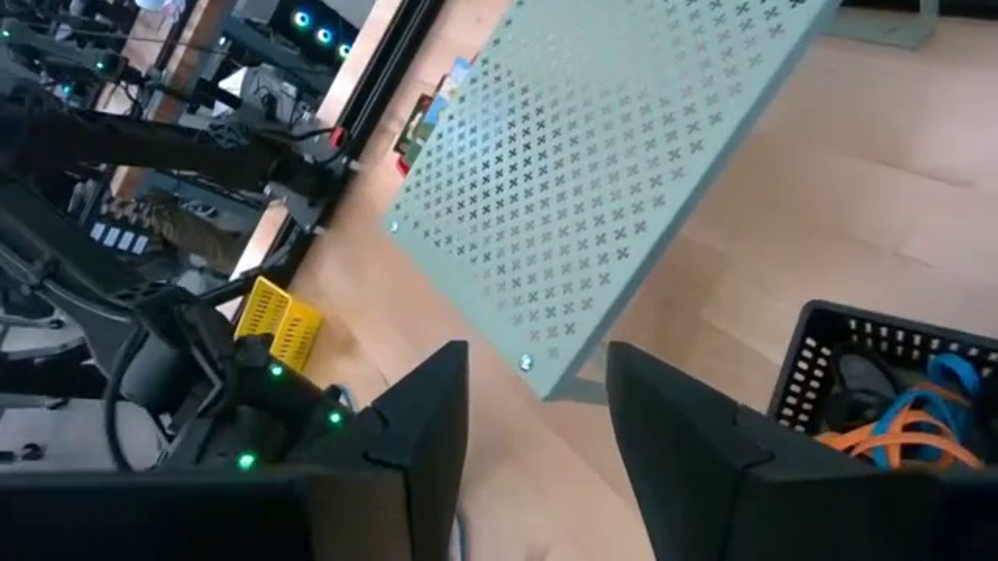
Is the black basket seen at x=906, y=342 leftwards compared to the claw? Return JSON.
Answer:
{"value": false}
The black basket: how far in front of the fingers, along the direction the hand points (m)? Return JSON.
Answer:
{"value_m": 0.136}
